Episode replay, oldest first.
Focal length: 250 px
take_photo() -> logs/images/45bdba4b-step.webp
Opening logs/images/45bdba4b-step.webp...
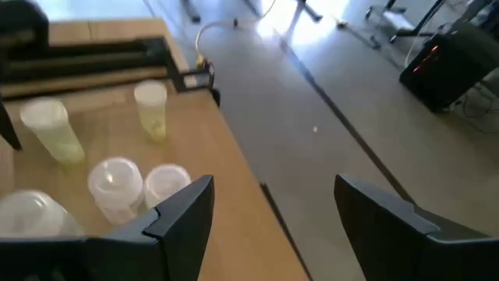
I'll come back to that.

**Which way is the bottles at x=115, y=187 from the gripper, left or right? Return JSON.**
{"answer": "left"}

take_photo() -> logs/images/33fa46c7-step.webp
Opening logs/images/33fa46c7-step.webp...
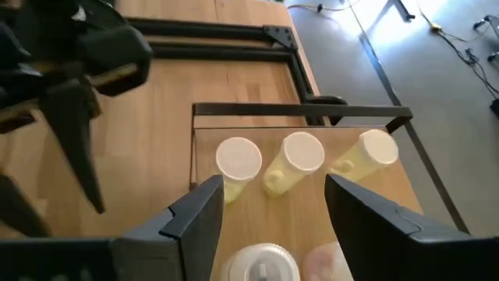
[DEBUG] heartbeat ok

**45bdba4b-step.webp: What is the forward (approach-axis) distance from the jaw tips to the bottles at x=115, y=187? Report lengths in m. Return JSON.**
{"answer_m": 0.048}

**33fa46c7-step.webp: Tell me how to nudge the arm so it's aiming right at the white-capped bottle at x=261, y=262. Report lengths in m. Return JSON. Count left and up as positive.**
{"left_m": 0.007, "up_m": -0.044}

